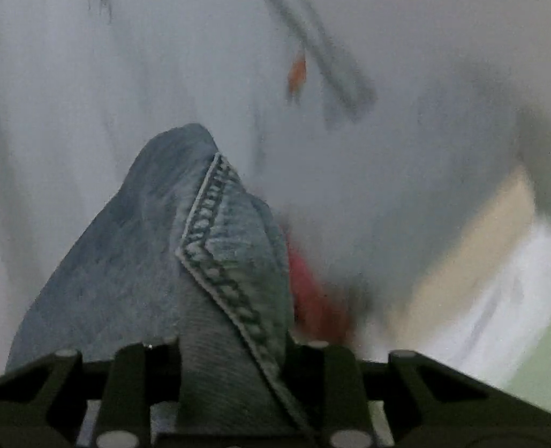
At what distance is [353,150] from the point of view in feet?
1.138

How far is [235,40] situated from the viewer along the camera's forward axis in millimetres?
422

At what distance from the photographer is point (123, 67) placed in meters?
0.378

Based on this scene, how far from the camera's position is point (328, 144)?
0.387 m

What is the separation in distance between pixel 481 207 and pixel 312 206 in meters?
0.132

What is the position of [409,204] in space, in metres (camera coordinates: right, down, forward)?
(0.093, -0.014, 0.266)

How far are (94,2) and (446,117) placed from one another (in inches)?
14.27

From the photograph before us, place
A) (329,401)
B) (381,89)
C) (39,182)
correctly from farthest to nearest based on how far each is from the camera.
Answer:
(381,89), (39,182), (329,401)

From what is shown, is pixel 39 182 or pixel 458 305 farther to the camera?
pixel 39 182

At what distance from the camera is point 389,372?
8.8 cm

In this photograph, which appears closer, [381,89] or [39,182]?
[39,182]

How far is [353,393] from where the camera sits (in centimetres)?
7.2

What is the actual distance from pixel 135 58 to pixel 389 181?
0.948 ft

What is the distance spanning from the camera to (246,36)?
1.398ft

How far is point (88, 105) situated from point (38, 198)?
11.7 centimetres

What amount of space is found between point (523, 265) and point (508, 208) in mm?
49

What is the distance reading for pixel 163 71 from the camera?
0.398 meters

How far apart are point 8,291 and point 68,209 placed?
0.437ft

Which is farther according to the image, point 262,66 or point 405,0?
point 262,66

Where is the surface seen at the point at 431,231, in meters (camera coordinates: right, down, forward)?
(0.110, 0.005, 0.267)

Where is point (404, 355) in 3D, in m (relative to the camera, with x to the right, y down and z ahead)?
(0.031, 0.031, 0.089)

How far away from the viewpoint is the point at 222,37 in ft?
1.357

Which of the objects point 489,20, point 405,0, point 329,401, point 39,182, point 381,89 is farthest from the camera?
point 381,89
